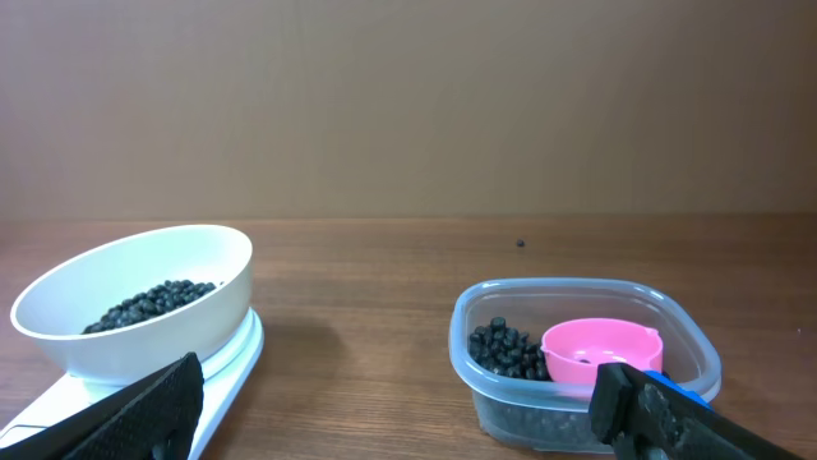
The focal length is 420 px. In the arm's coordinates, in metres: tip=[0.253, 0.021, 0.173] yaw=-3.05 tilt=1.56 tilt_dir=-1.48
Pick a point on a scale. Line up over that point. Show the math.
Scale: at (72, 394)
Spot straight below the gripper: below the picture
Gap right in the picture ≈ -0.271 m
Gap up in the picture ≈ 0.162 m
Picture right, in the arm's axes = (cos(yaw), sin(yaw)) = (cos(-3.05), sin(-3.05)) = (-0.996, -0.091)
Picture up, in the arm's axes = (-sin(yaw), cos(yaw)) = (0.091, -0.996)
Move = gap right × picture right + gap up × picture up = -0.271 × (-0.996, -0.091) + 0.162 × (0.091, -0.996) = (0.285, -0.137) m
New position = tip + move = (0.253, 0.021) + (0.285, -0.137) = (0.538, -0.116) m
Distance to move = √(0.285² + (-0.137)²) = 0.316 m
Lined up before moving (within 0.02 m)? 0.316 ≥ 0.02, so no
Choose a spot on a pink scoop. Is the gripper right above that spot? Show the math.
Pink scoop: at (589, 343)
Spot straight below the gripper: below the picture
Gap right in the picture ≈ 0.126 m
Gap up in the picture ≈ 0.166 m
Picture right, in the arm's axes = (cos(yaw), sin(yaw)) = (cos(-3.05), sin(-3.05)) = (-0.996, -0.091)
Picture up, in the arm's axes = (-sin(yaw), cos(yaw)) = (0.091, -0.996)
Move = gap right × picture right + gap up × picture up = 0.126 × (-0.996, -0.091) + 0.166 × (0.091, -0.996) = (-0.110, -0.177) m
New position = tip + move = (0.253, 0.021) + (-0.110, -0.177) = (0.143, -0.156) m
Distance to move = √((-0.110)² + (-0.177)²) = 0.208 m
Lined up (within 0.02 m)? 0.208 ≥ 0.02, so no
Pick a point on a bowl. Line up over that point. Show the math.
Bowl: at (197, 253)
Spot straight below the gripper: below the picture
Gap right in the picture ≈ -0.211 m
Gap up in the picture ≈ 0.281 m
Picture right, in the arm's axes = (cos(yaw), sin(yaw)) = (cos(-3.05), sin(-3.05)) = (-0.996, -0.091)
Picture up, in the arm's axes = (-sin(yaw), cos(yaw)) = (0.091, -0.996)
Move = gap right × picture right + gap up × picture up = -0.211 × (-0.996, -0.091) + 0.281 × (0.091, -0.996) = (0.236, -0.261) m
New position = tip + move = (0.253, 0.021) + (0.236, -0.261) = (0.489, -0.240) m
Distance to move = √(0.236² + (-0.261)²) = 0.352 m
Lined up before moving (within 0.02 m)? 0.352 ≥ 0.02, so no
